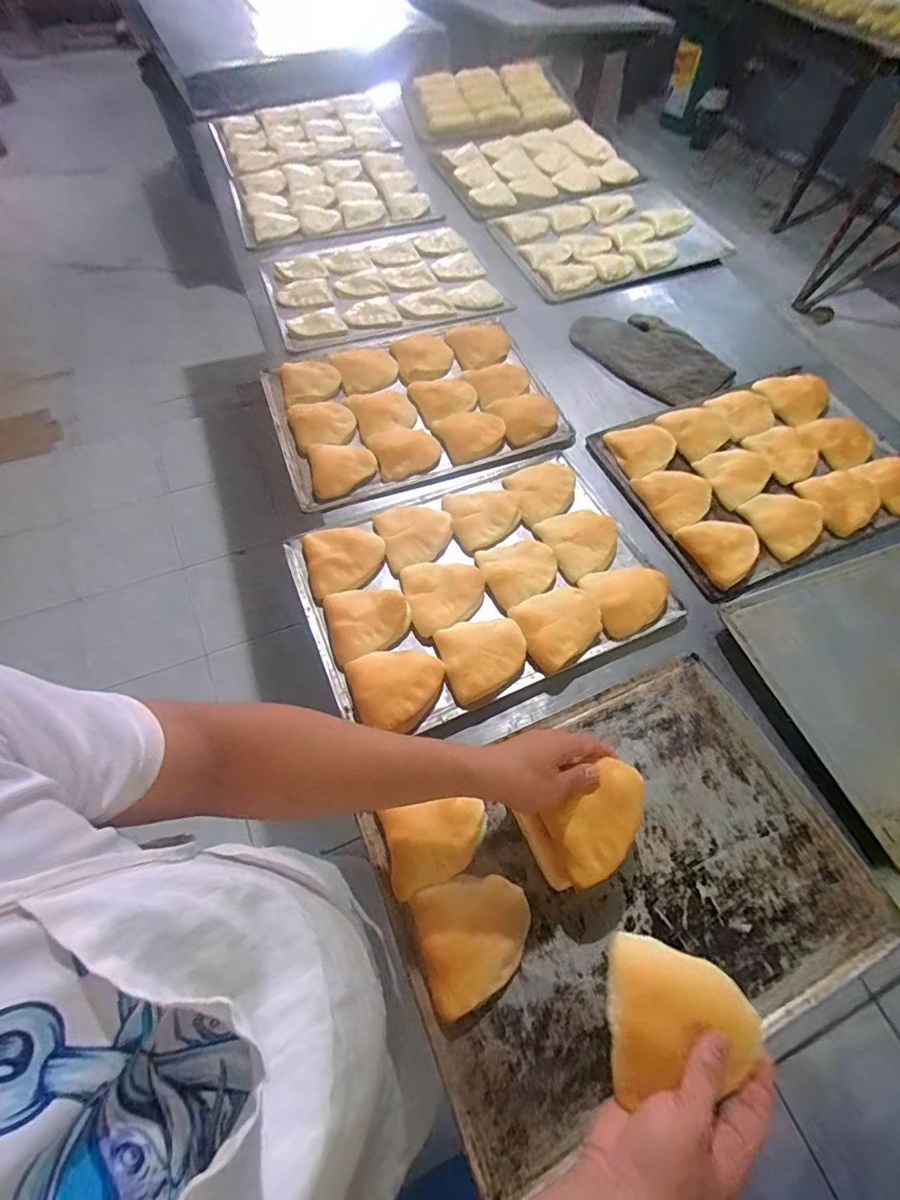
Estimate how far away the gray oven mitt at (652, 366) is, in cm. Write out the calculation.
Opposite edges: (581, 317), (718, 393)
Actual span ≈ 27.7 cm
Span in pixels = √((718 − 581)² + (393 − 317)²) = 157 px
Focal length ≈ 500 px
Depth = focal length × actual span / span in pixels = 500 × 27.7 / 157 = 88.2 cm
